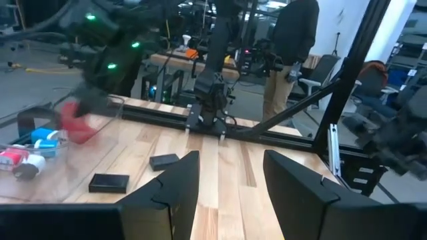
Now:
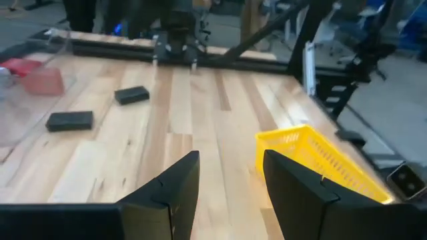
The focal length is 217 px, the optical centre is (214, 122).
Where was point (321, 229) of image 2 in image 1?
on the gripper
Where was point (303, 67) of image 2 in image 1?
[328, 147]
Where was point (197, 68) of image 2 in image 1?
[225, 139]
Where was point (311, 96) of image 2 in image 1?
[337, 176]
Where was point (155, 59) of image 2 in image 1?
[187, 128]
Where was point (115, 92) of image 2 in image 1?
[150, 158]
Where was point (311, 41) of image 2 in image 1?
[336, 123]
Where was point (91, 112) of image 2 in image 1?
[128, 176]
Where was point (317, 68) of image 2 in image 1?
[341, 148]
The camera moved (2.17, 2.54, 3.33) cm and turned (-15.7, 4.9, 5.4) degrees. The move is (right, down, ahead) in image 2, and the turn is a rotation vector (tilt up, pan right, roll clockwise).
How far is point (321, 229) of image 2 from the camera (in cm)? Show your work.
Match in image 1: it moves with the camera, so can't triangulate
Estimated depth ≈ 6.0 cm
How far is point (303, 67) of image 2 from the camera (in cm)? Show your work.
Match in image 1: (328, 147)
Lens distortion: small
With the camera's turn undone = (328, 147) rotated by (15.7, -4.9, -5.4) degrees = (305, 78)
Disparity in y = 78 - 67 = 11 px
Pixels from centre = 78 - 122 = -44 px
Depth = (focal length * move down - pixels from centre * move ahead) / disparity = (217 * 2.54 - (-44) * 3.33) / 11 = (551.18 - (-146.52)) / 11 = 697.7 / 11 = 63.4 cm
